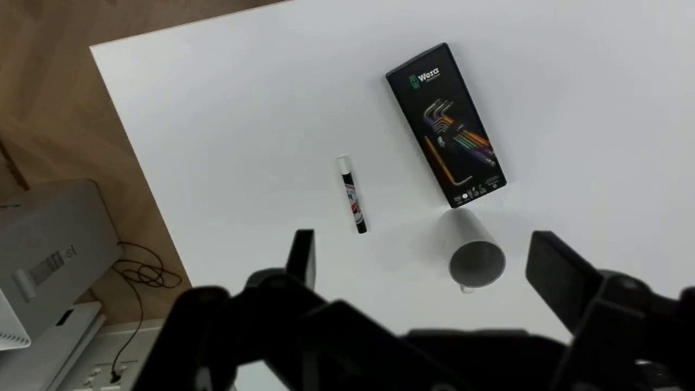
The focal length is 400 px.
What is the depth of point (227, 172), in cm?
68.8
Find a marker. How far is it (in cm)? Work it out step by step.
Pixel: (353, 195)
Edge pixels: (341, 156), (362, 233)
Apparent size = √((362 - 341)² + (233 - 156)²) = 80 px
Physical size ≈ 14.7 cm
Depth = focal length × physical size / apparent size = 400 × 14.7 / 80 = 73.5 cm
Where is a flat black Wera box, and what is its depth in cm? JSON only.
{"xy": [447, 126], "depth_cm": 61.0}
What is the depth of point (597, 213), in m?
0.700
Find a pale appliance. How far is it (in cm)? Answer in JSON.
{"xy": [54, 238], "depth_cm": 129.1}
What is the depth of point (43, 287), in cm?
123.4
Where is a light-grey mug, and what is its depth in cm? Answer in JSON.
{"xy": [468, 238], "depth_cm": 58.0}
